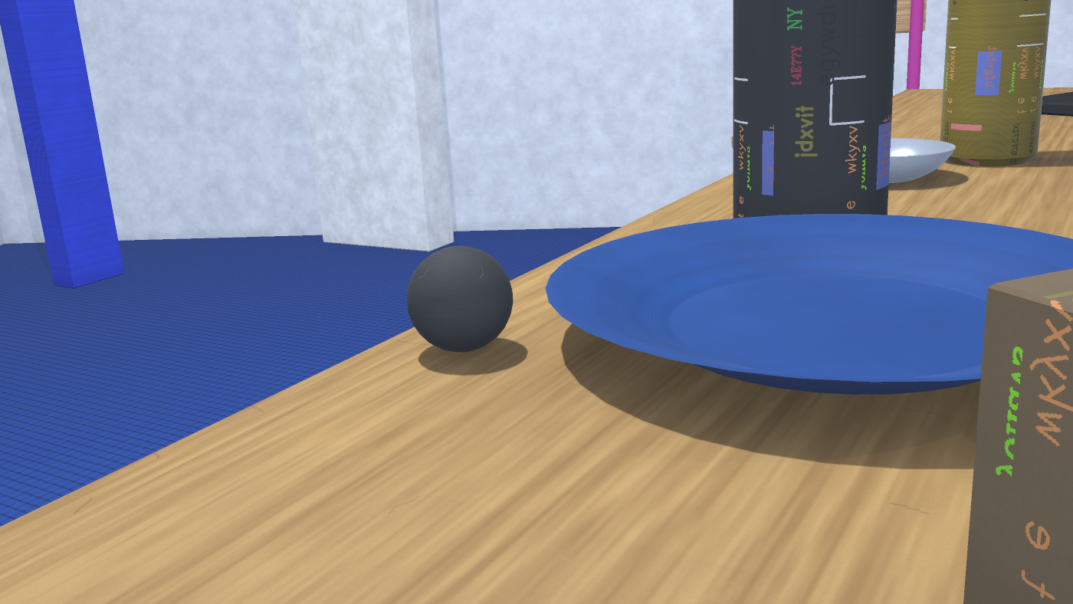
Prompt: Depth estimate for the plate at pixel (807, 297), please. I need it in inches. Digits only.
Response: 15.6

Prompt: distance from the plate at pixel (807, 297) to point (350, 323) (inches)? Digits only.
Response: 89.8

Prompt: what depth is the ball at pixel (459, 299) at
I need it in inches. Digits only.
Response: 13.6

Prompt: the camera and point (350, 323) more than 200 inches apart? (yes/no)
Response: no

